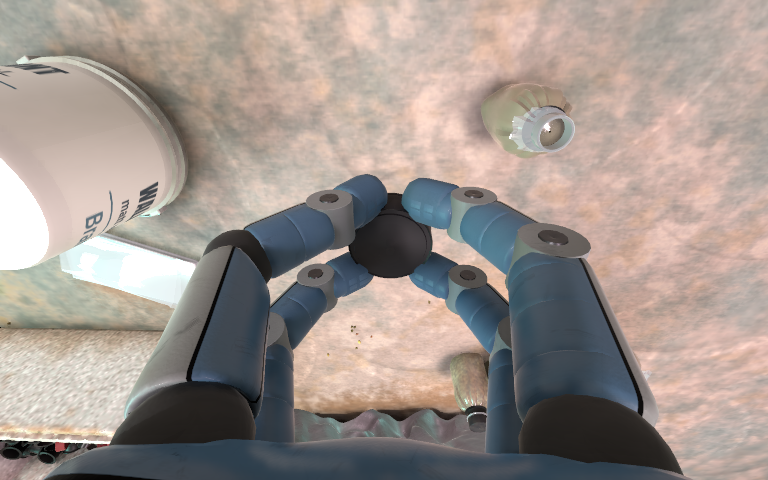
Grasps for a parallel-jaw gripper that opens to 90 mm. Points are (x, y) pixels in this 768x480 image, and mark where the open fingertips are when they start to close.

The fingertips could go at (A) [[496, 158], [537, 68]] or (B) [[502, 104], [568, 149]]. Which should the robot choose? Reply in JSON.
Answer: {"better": "B", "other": "slips"}

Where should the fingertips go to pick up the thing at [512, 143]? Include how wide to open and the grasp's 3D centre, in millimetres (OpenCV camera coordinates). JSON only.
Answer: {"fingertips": [[515, 166], [566, 81]], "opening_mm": 85, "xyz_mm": [155, -113, 294]}

